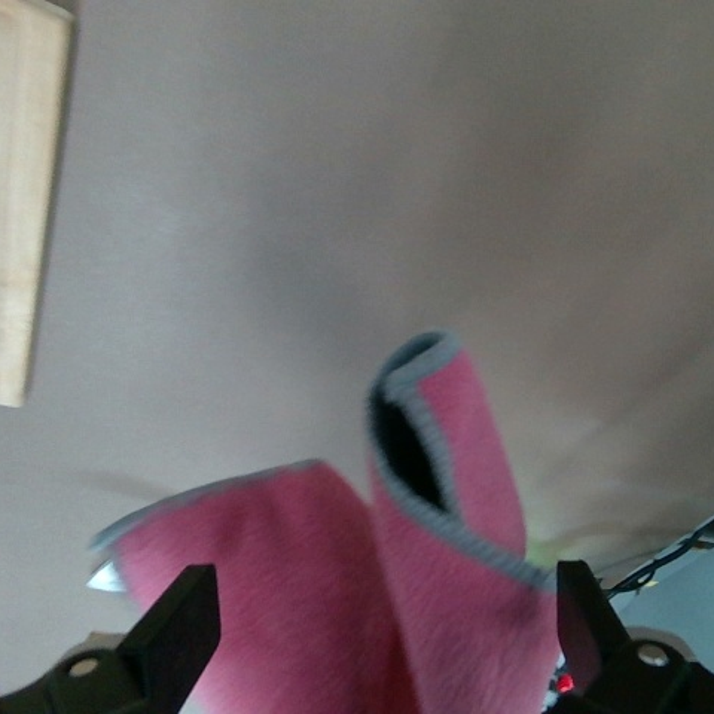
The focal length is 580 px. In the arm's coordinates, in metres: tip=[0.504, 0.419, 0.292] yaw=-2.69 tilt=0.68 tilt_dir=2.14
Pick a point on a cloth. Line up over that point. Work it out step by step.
Cloth: pixel (402, 603)
Where the gripper would land: (389, 568)
Offset right in the picture ≈ 0.003 m
Offset up in the picture ≈ 0.005 m (measured in the arm's xy plane; from this camera angle, the point appears below the landing spot)
Picture right, in the arm's axes = (cos(yaw), sin(yaw)) = (cos(-2.69), sin(-2.69)) = (-0.900, -0.436)
Picture up, in the arm's axes = (-sin(yaw), cos(yaw)) = (0.436, -0.900)
Move = offset right × picture right + offset up × picture up = 0.003 × (-0.900, -0.436) + 0.005 × (0.436, -0.900) = (-0.001, -0.006) m
Goal = tip + move = (0.504, 0.419) + (-0.001, -0.006) = (0.503, 0.413) m
Length of the move = √((-0.001)² + (-0.006)²) = 0.006 m
Already lined up (within 0.02 m)? 0.006 < 0.02, so yes
